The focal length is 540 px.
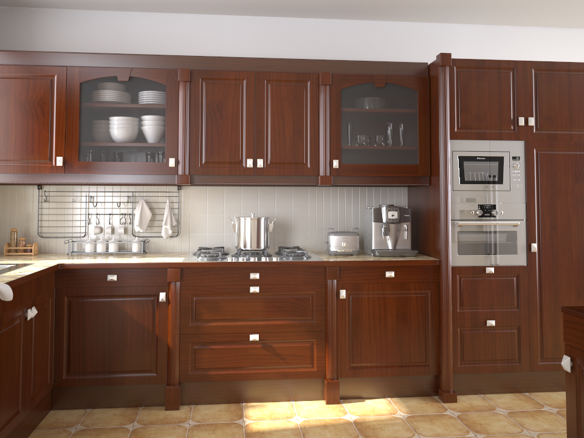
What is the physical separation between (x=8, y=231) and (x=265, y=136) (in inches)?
71.3

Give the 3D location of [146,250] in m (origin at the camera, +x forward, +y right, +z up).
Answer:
(3.61, -0.98, -0.21)

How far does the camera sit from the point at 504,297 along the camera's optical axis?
130 inches

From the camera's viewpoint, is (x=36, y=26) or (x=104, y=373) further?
(x=36, y=26)

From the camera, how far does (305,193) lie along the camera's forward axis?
372cm

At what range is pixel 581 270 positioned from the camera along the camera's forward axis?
3.35 m

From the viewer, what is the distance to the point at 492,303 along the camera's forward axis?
3.29 metres

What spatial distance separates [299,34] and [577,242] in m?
2.25

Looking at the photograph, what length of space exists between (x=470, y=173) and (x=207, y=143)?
63.0 inches

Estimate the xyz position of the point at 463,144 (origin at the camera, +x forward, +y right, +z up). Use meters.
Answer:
(3.25, 1.04, 0.45)

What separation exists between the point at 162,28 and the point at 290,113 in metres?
1.15

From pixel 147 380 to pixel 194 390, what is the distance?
0.27 metres

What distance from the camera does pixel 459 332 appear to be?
328 centimetres

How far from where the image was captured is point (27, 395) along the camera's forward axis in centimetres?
263

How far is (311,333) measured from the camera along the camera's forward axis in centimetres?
317

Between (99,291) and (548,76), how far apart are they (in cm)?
297

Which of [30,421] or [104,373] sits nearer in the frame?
[30,421]

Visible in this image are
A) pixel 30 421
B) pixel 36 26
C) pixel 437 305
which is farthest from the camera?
pixel 36 26

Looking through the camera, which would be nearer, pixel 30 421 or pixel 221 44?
pixel 30 421

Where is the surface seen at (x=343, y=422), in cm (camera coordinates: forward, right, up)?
(290, 27, -106)

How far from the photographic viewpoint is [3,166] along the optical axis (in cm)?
305

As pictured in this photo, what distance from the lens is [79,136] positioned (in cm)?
310

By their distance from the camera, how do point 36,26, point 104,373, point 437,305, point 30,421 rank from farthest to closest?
1. point 36,26
2. point 437,305
3. point 104,373
4. point 30,421
